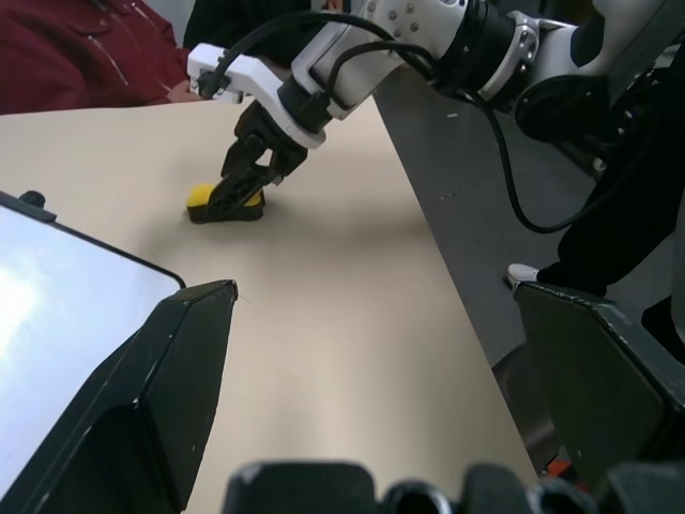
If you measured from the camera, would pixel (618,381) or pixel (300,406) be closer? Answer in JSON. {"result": "pixel (618,381)"}
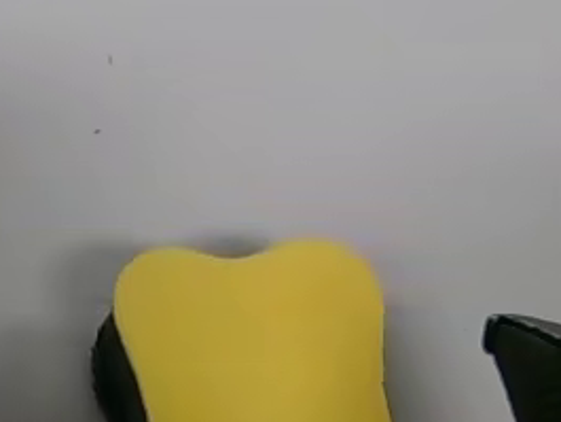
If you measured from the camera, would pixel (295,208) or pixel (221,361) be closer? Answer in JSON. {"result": "pixel (221,361)"}
